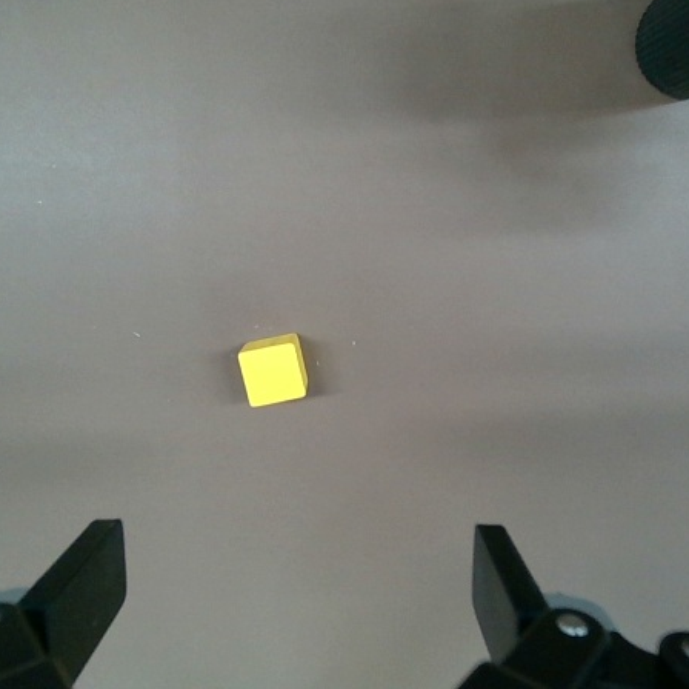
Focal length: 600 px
Q: How much left-right adjustment before the fingers are lined up with the yellow block located at (272, 366) (cm)? Tell me briefly.
A: 4.6 centimetres to the left, approximately.
Q: tcp to the yellow block located at (272, 366) along the approach axis, how far
Give it in cm. Tell me briefly.
A: Approx. 34.3 centimetres.
